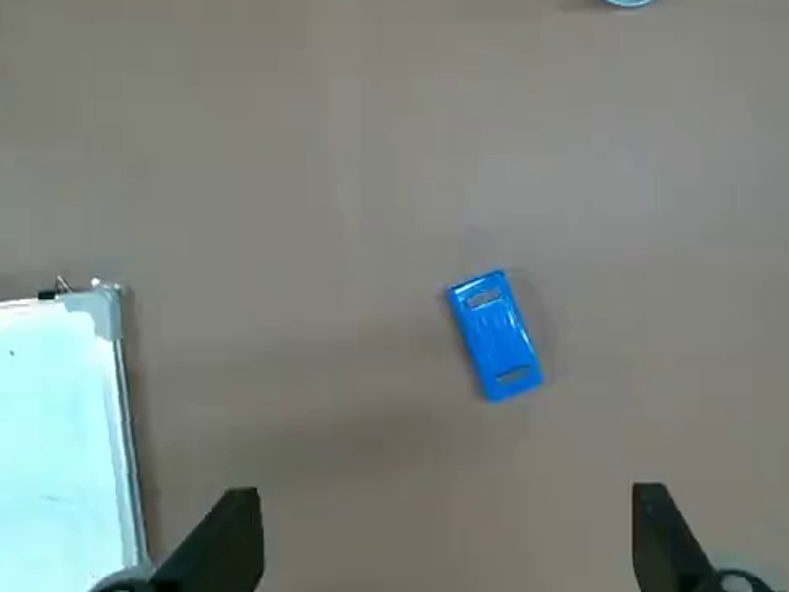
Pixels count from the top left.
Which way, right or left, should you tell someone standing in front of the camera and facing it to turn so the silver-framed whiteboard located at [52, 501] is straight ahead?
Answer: Right
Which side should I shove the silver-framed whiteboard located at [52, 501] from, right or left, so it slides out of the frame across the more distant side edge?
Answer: Left
